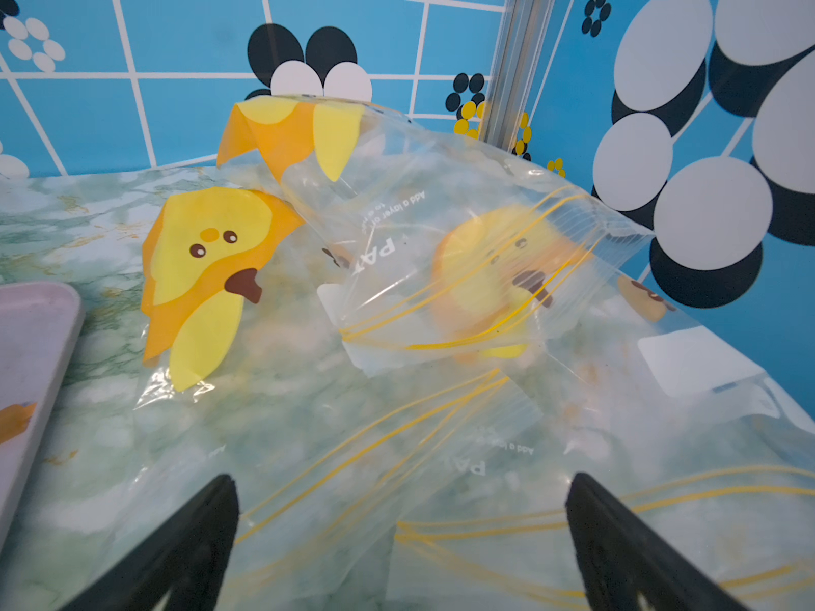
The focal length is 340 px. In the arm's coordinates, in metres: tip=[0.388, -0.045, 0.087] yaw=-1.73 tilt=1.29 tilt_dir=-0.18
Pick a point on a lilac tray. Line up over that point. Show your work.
Lilac tray: pixel (2, 342)
Where the gripper would land: (380, 561)
Error right in the picture ≈ -0.218 m
Error up in the picture ≈ 0.089 m
Picture right, in the arm's axes = (cos(yaw), sin(yaw)) = (cos(-1.73), sin(-1.73)) = (-0.159, -0.987)
Picture up, in the arm's axes = (-sin(yaw), cos(yaw)) = (0.987, -0.159)
Move = error right × picture right + error up × picture up = -0.218 × (-0.159, -0.987) + 0.089 × (0.987, -0.159) = (0.123, 0.201) m
Goal = tip + move = (0.388, -0.045) + (0.123, 0.201) = (0.511, 0.156) m
Distance to move = √(0.123² + 0.201²) = 0.236 m
Lined up already (within 0.02 m)? 0.236 ≥ 0.02, so no
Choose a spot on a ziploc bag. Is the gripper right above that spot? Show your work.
Ziploc bag: pixel (708, 463)
Where the gripper would land: (380, 561)
Error right in the picture ≈ 0.178 m
Error up in the picture ≈ 0.046 m
Picture right, in the arm's axes = (cos(yaw), sin(yaw)) = (cos(-1.73), sin(-1.73)) = (-0.159, -0.987)
Picture up, in the arm's axes = (-sin(yaw), cos(yaw)) = (0.987, -0.159)
Move = error right × picture right + error up × picture up = 0.178 × (-0.159, -0.987) + 0.046 × (0.987, -0.159) = (0.017, -0.183) m
Goal = tip + move = (0.388, -0.045) + (0.017, -0.183) = (0.405, -0.228) m
Distance to move = √(0.017² + (-0.183)²) = 0.184 m
Lined up (within 0.02 m)? 0.184 ≥ 0.02, so no
